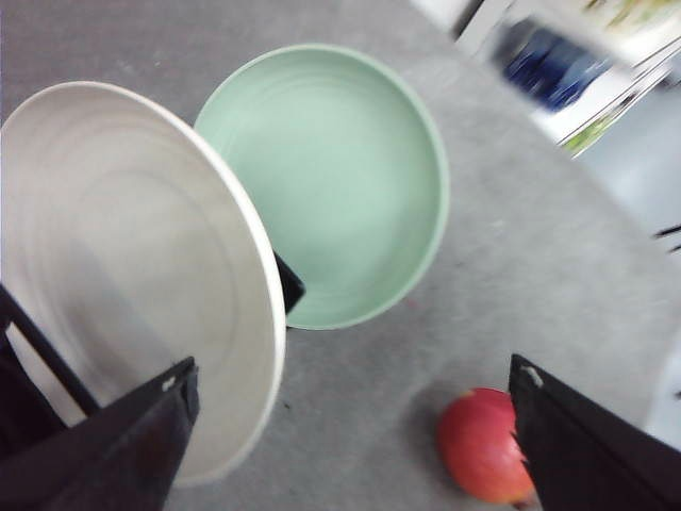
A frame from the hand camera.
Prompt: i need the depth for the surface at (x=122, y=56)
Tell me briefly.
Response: 474mm from the camera.

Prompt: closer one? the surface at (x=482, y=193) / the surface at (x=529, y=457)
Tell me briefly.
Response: It's the surface at (x=529, y=457).

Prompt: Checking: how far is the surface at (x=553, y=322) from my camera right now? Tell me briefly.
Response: It's about 542mm away.

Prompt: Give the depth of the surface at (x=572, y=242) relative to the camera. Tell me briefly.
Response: Estimated at 640mm.

